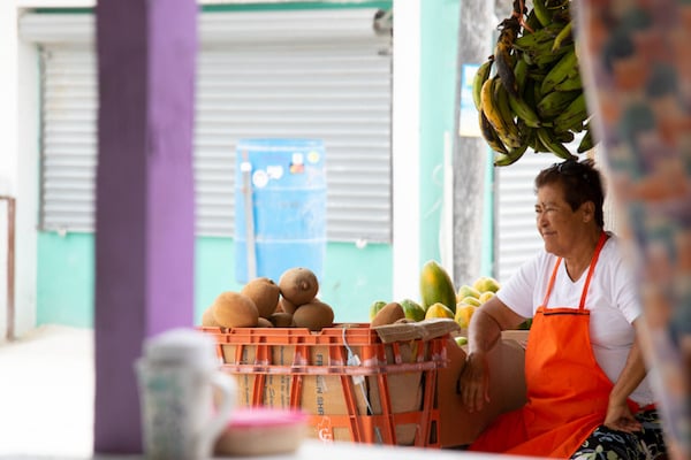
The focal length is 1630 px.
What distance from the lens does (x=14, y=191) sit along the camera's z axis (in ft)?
53.6

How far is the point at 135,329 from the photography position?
9.14 feet

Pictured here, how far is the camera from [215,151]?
622 inches

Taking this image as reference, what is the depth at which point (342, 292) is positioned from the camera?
14.9 metres

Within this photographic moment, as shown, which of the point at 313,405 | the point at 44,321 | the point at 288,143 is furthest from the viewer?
the point at 44,321

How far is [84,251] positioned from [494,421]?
34.7ft

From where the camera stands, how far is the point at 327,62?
15.0 m

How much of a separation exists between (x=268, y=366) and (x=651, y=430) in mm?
1332

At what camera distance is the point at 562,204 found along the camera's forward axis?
19.8ft

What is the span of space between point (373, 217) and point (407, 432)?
9.48m

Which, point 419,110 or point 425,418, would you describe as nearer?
point 425,418

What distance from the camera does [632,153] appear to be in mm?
2028

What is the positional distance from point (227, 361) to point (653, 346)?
11.8 feet

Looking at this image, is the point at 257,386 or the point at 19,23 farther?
the point at 19,23

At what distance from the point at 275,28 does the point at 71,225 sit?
317 cm

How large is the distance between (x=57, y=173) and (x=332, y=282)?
3449 millimetres

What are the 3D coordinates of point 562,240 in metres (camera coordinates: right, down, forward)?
(0.80, 0.04, 6.01)

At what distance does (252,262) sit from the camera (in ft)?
46.2

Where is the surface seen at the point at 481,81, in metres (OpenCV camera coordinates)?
(0.53, -0.58, 6.39)

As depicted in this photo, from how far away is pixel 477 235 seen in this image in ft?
42.7

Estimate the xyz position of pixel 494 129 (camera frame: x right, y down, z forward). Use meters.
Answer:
(0.56, -0.38, 6.14)

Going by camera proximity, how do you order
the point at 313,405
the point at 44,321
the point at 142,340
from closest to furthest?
the point at 142,340 → the point at 313,405 → the point at 44,321

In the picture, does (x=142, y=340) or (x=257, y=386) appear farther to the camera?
(x=257, y=386)
